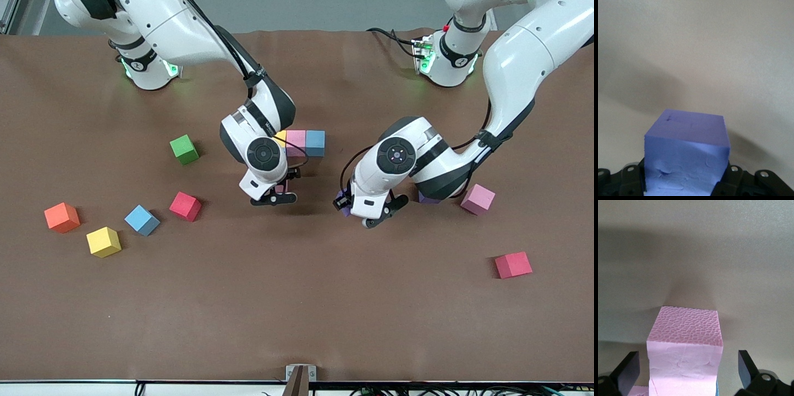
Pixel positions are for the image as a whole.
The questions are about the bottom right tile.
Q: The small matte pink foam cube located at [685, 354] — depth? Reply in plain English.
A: The small matte pink foam cube located at [685, 354] lies at roughly 13.0 cm from the camera.
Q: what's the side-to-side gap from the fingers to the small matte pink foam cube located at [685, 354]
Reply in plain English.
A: The left-right offset of the small matte pink foam cube located at [685, 354] with respect to the end effector is 0.1 cm left.
